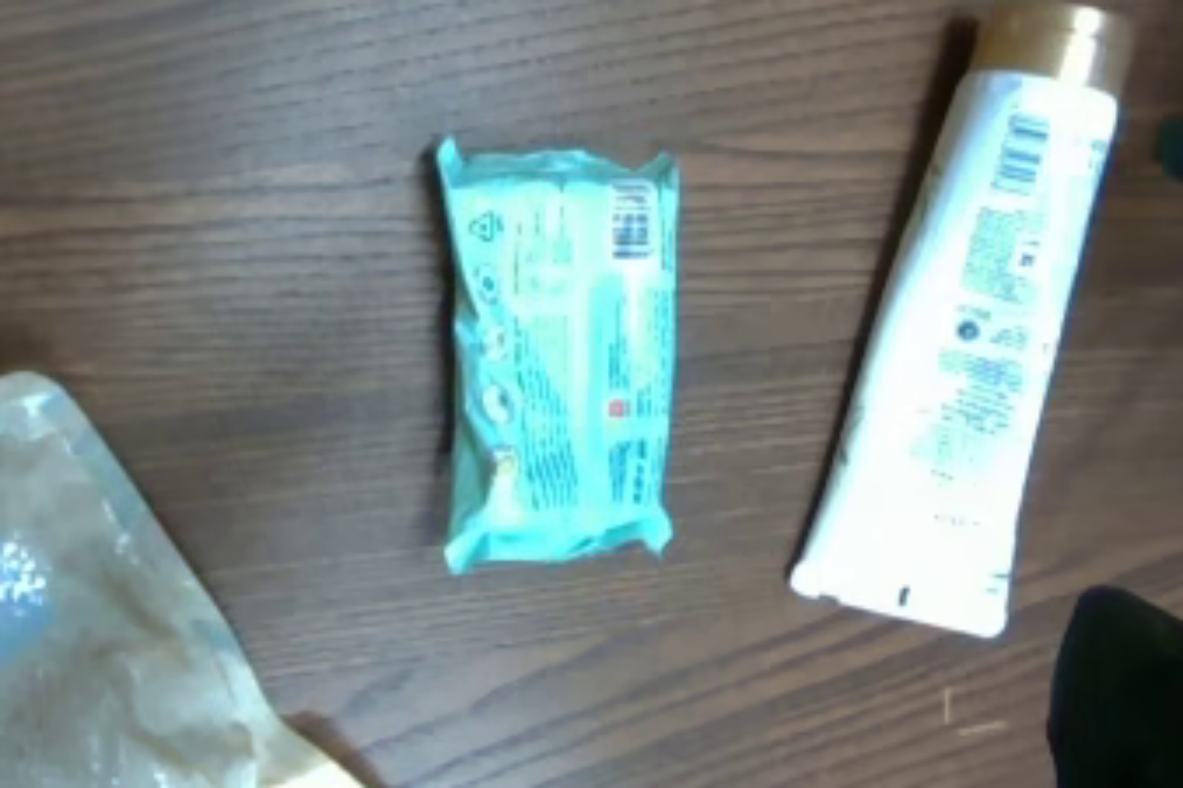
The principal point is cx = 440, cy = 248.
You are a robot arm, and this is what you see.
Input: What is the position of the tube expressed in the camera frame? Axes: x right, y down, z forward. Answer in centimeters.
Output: (15.7, 9.6, 37.7)
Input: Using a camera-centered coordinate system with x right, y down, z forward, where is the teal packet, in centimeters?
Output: (3.7, -0.8, 34.8)
